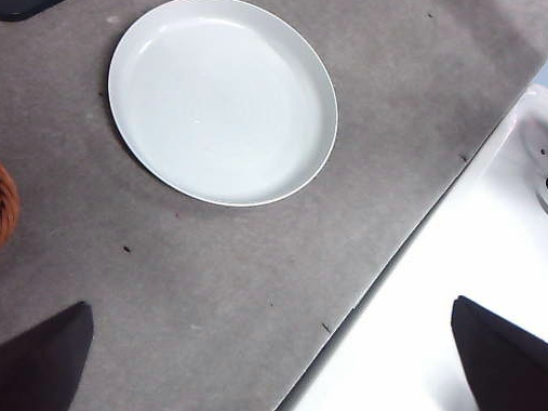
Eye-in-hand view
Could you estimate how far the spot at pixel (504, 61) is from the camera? 21.1 inches.
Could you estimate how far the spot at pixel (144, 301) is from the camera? 13.5 inches.
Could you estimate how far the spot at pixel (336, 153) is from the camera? 17.0 inches.
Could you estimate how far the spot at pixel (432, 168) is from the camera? 18.1 inches.
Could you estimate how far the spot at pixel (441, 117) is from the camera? 19.0 inches.
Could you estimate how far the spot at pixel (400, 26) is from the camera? 19.8 inches.
